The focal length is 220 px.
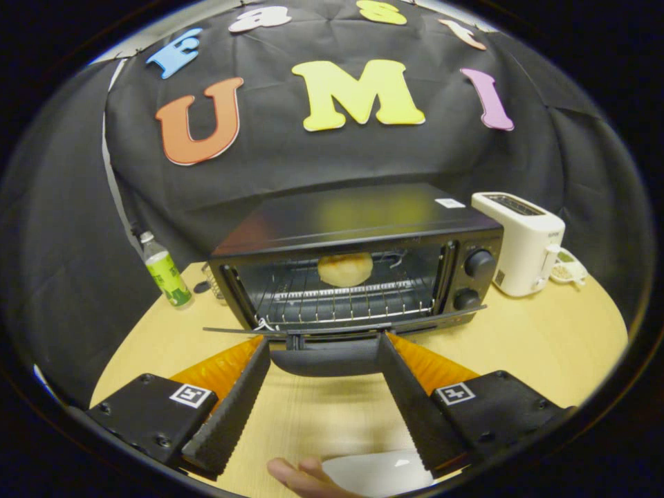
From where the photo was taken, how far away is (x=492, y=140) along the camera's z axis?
49.3cm

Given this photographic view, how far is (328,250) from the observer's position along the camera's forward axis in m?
0.207

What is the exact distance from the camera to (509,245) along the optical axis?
293 mm

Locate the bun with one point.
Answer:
(345, 269)

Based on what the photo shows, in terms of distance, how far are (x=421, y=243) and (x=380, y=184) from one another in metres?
0.408

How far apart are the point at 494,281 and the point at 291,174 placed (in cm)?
55.5

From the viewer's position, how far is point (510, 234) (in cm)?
28.7

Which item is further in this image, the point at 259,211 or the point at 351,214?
the point at 259,211

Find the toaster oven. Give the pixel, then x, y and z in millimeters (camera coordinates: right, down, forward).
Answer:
[353, 228], at (22, -24, 226)

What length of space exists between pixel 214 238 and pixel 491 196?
74.7 cm

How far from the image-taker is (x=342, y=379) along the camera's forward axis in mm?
240

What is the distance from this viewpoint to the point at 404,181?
1.842 feet

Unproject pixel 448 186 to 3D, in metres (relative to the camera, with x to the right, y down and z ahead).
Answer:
(0.348, -0.214, 0.572)

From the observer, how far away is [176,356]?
0.901 ft

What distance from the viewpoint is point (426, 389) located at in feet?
0.238

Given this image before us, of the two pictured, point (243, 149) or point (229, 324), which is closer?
point (229, 324)

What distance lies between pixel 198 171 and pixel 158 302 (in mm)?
431

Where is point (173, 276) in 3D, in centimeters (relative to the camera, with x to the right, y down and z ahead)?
(-32.9, 6.4, 37.5)

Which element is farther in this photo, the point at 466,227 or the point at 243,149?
the point at 243,149
